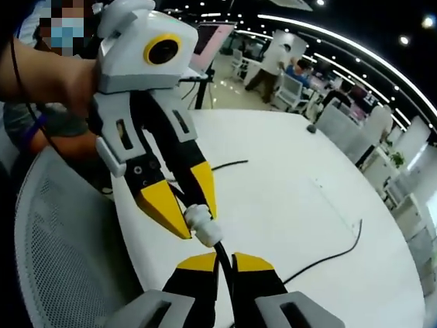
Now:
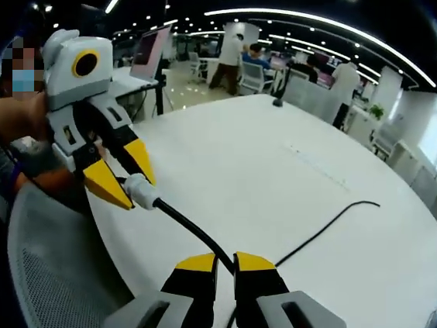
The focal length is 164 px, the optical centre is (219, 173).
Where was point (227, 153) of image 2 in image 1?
[259, 170]
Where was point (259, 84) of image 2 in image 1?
[294, 100]
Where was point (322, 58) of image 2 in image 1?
[361, 92]
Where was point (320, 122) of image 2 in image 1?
[345, 159]
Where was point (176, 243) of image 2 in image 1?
[197, 250]
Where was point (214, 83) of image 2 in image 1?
[250, 85]
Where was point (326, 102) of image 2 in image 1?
[354, 138]
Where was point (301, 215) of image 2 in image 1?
[309, 248]
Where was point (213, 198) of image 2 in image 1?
[239, 214]
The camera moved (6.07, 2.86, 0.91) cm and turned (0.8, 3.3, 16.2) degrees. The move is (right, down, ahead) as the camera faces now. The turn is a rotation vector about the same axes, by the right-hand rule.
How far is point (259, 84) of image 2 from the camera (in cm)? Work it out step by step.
In image 1: (294, 100)
Lens distortion: too large to triangulate
Estimated depth ≈ 246.1 cm
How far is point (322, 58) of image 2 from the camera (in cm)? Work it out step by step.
In image 1: (361, 92)
Lens distortion: too large to triangulate
Estimated depth ≈ 211.6 cm
